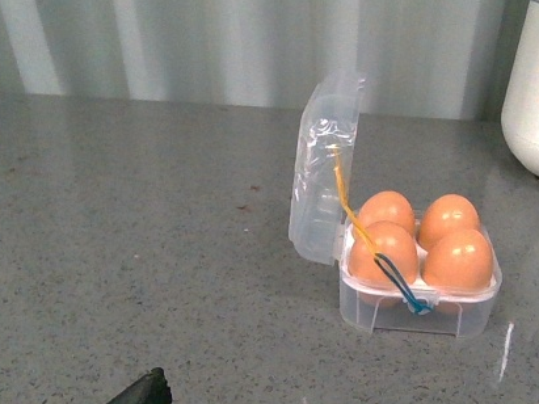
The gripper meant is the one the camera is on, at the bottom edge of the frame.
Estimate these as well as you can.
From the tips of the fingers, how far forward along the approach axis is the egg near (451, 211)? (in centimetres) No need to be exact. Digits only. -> 24
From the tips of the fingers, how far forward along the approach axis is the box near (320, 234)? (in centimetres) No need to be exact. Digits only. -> 20
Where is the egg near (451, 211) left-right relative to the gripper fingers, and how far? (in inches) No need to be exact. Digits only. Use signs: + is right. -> +3
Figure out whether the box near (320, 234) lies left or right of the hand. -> left
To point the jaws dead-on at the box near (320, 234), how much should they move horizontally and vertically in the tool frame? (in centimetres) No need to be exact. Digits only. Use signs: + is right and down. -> (-2, +6)
